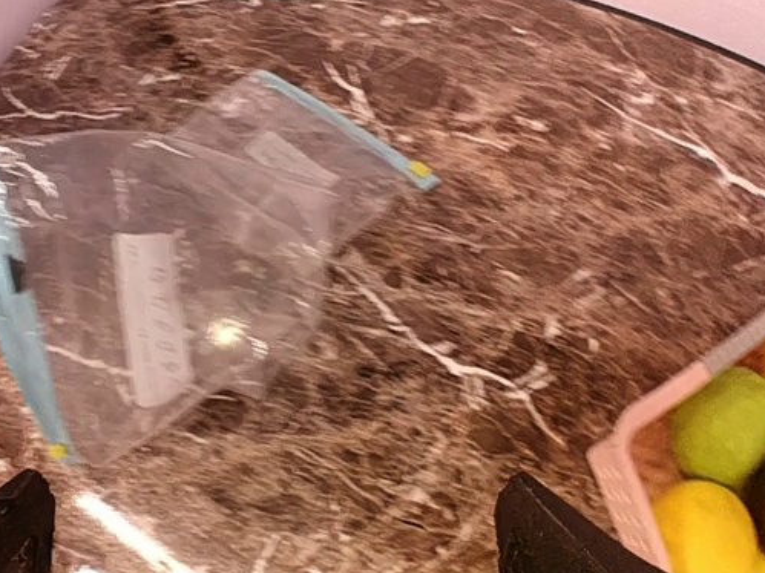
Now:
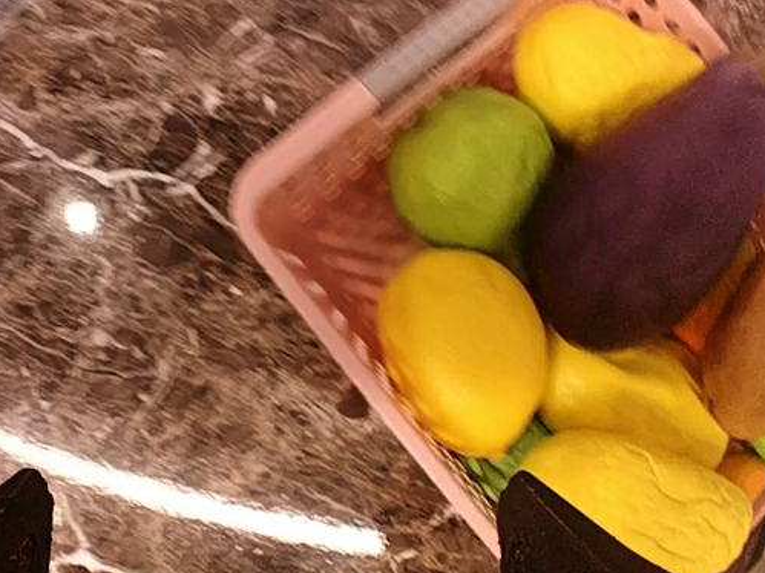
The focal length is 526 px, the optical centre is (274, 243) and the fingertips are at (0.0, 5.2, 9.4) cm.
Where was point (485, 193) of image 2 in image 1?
[745, 448]
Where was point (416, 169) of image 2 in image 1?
[702, 422]
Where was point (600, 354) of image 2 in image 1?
out of view
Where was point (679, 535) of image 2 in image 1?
out of view
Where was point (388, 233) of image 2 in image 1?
[651, 460]
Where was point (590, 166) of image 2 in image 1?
out of view
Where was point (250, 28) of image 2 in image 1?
[587, 277]
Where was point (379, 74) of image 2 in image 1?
[712, 359]
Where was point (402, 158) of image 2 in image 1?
[691, 411]
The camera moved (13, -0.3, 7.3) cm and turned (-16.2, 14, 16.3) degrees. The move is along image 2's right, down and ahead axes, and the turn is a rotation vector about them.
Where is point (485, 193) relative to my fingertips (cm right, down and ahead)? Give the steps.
Match in image 1: (745, 448)
Lens distortion: too large to triangulate
Depth by eye ≈ 18.4 cm
Right of the camera ≈ 7.8 cm
Down from the camera ≈ -1.8 cm
From the fingertips = (right, down, depth) - fingertips = (7.8, -1.8, 18.4) - (0.0, 5.2, 9.4) = (7.8, -7.0, 9.0) cm
If I closed now, would that point be between the fingertips? no
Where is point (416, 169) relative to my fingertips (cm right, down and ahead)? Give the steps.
Match in image 1: (702, 422)
Lens distortion: too large to triangulate
Depth by eye ≈ 19.6 cm
Right of the camera ≈ 5.5 cm
Down from the camera ≈ -2.8 cm
From the fingertips = (right, down, depth) - fingertips = (5.5, -2.8, 19.6) - (0.0, 5.2, 9.4) = (5.5, -8.0, 10.2) cm
If I closed now, would that point be between the fingertips? no
